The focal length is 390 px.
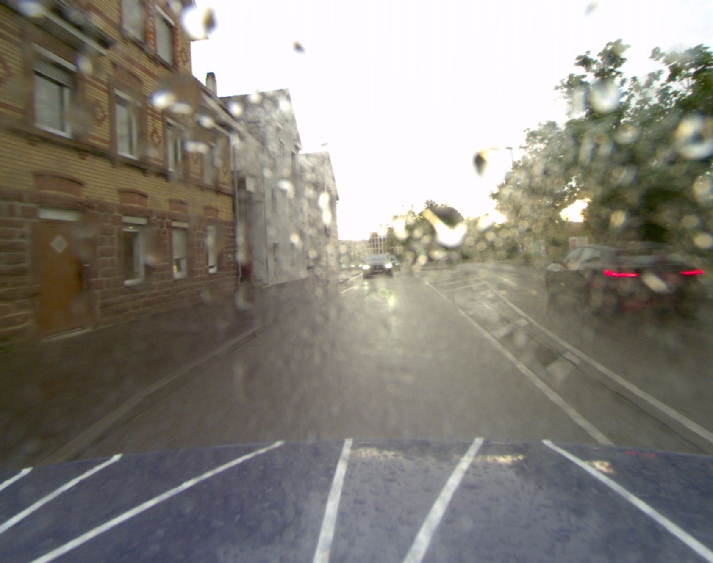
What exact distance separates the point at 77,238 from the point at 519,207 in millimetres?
26023

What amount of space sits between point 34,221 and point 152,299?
129 inches

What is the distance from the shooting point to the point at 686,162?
1177cm

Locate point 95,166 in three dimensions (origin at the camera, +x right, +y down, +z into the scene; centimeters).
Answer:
(-535, -236, 760)

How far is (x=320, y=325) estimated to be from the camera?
8552mm

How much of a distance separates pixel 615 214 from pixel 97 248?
1470 centimetres

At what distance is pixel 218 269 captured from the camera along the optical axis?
12982 mm

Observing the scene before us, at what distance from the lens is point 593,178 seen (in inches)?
533

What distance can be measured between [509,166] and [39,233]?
1147 inches

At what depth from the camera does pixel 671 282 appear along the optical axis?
6.36 m

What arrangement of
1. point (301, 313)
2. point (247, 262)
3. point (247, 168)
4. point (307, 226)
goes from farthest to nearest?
1. point (307, 226)
2. point (247, 168)
3. point (247, 262)
4. point (301, 313)

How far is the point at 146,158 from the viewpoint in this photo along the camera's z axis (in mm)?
9073

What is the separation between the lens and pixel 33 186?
6313 millimetres

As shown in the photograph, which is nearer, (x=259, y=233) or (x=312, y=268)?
(x=259, y=233)

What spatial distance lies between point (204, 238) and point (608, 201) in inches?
606

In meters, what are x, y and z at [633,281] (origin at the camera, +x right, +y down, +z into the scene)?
(4.67, -0.03, 6.63)

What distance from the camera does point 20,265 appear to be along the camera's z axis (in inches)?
238

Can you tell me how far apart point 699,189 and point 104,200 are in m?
15.6

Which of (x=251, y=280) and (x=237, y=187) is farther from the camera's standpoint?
(x=237, y=187)

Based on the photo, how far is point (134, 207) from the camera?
8771 millimetres

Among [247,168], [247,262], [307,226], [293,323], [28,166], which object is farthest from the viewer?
[307,226]

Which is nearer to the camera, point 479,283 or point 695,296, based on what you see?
point 695,296

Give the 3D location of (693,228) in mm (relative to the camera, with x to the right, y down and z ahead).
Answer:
(11255, -1799, 13023)
